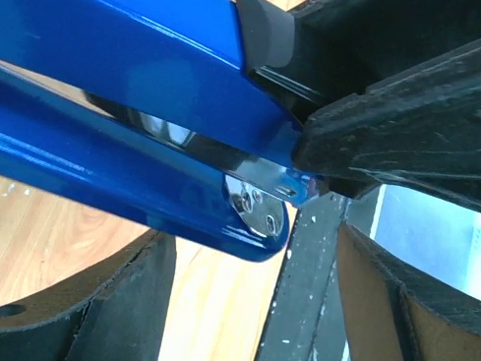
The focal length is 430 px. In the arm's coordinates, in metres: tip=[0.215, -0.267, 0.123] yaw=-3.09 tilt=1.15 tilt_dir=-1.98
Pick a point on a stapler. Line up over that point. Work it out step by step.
Stapler: at (80, 69)
Going straight down, the gripper lands at: (100, 222)
Error right in the picture ≈ -0.078 m
Error up in the picture ≈ 0.031 m
Picture right, in the arm's axes = (cos(yaw), sin(yaw)) = (cos(-3.09), sin(-3.09)) = (-0.999, -0.052)
Picture up, in the arm's axes = (-sin(yaw), cos(yaw)) = (0.052, -0.999)
Move = error right × picture right + error up × picture up = -0.078 × (-0.999, -0.052) + 0.031 × (0.052, -0.999) = (0.080, -0.027) m
Target = tip + move = (0.215, -0.267) + (0.080, -0.027) = (0.295, -0.294) m
Length of the move = √(0.080² + (-0.027)²) = 0.084 m
Lined up already (within 0.02 m)? 0.084 ≥ 0.02, so no
